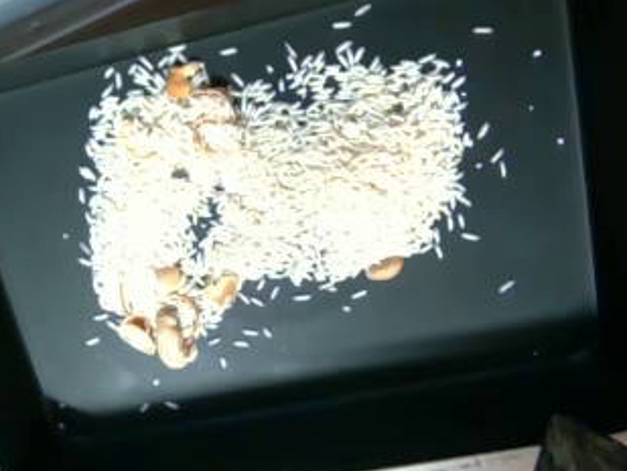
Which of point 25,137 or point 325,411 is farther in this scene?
point 325,411

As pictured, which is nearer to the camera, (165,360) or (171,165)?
(171,165)

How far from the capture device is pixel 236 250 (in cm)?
27.9

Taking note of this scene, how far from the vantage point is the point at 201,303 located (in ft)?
0.933

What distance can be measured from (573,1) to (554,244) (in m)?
0.095

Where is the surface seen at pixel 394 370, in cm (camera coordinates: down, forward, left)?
(6.0, 30.2, -3.4)

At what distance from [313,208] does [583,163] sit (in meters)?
0.106

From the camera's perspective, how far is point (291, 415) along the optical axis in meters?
0.302

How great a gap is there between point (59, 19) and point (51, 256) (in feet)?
0.330

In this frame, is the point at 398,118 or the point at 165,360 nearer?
the point at 398,118

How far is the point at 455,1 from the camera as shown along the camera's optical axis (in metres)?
0.256

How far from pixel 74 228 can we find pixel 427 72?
158 mm

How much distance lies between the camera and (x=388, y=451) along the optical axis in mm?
280

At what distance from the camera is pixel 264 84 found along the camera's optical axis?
0.260 m

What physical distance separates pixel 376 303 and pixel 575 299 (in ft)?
0.269

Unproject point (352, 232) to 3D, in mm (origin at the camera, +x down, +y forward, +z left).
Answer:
(-1, 279, -15)

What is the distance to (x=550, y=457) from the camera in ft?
0.325

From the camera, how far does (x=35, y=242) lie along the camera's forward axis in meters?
0.274

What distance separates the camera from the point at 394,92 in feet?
0.865

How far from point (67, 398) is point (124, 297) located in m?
0.062

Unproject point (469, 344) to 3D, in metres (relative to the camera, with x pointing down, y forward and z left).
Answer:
(0.047, 0.300, -0.066)
